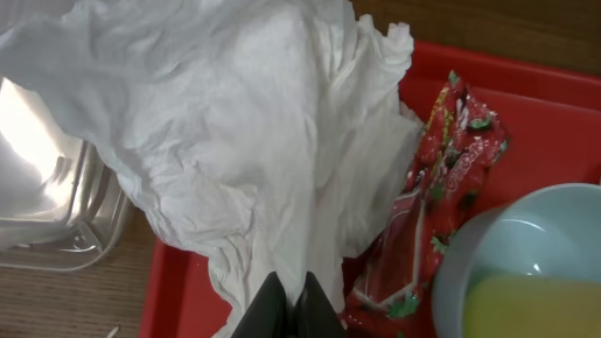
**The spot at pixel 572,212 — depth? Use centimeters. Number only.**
18.4

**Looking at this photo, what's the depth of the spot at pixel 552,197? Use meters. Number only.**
0.175

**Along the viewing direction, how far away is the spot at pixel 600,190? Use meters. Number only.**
0.168

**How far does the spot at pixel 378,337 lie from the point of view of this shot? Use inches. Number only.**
7.5

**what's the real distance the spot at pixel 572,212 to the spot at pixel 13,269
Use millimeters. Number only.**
269

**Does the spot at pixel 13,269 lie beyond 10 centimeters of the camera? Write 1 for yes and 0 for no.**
1

